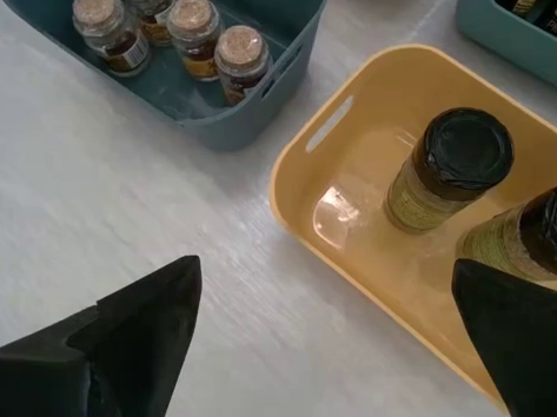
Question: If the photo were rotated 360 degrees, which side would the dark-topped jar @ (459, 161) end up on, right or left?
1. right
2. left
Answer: 1. right

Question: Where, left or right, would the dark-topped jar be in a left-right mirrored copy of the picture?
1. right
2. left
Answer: 2. left

